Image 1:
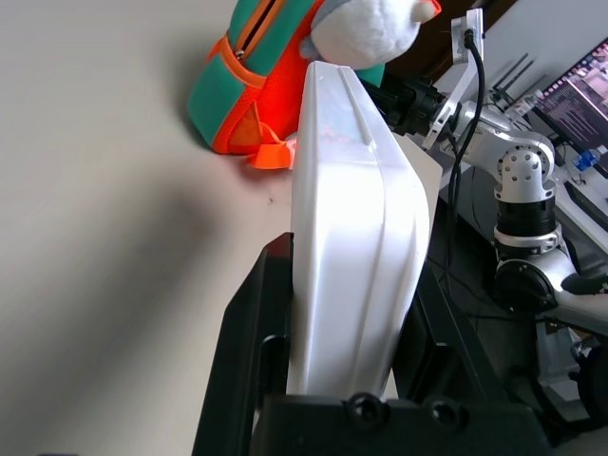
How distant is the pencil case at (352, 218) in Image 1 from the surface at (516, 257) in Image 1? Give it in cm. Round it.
47 centimeters
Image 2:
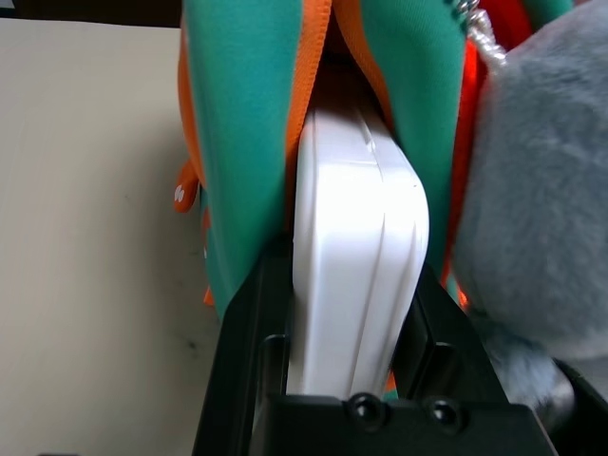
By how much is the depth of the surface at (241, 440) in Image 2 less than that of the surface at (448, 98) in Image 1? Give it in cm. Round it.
34 centimeters
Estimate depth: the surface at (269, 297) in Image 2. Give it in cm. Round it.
9 centimeters
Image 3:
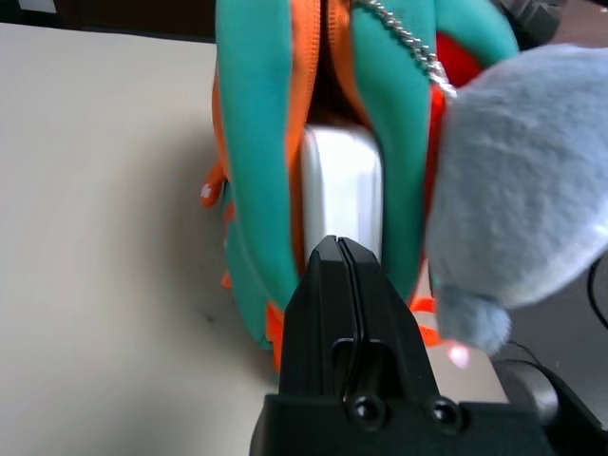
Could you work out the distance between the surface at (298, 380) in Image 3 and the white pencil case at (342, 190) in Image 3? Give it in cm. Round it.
9 centimeters
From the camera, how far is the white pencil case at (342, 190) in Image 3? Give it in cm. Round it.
15 centimeters
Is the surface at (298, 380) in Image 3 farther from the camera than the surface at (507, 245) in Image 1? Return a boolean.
False
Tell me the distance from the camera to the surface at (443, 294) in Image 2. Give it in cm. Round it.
9 centimeters
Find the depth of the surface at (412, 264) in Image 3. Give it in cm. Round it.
17 centimeters
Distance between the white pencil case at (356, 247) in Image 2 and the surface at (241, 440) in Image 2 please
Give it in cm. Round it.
4 centimeters
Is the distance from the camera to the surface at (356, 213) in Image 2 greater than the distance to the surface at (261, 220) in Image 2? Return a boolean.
False
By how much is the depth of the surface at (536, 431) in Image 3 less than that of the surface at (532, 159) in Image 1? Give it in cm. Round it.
35 centimeters
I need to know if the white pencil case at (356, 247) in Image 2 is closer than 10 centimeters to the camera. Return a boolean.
True
